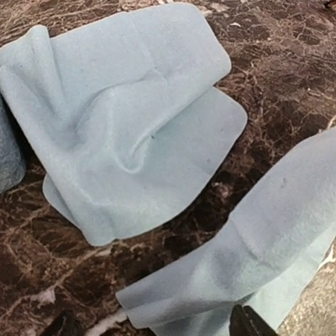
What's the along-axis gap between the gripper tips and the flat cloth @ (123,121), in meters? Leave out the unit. 0.057
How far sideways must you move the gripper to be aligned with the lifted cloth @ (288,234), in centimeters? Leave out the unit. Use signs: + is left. -3.6
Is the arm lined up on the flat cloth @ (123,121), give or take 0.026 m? No
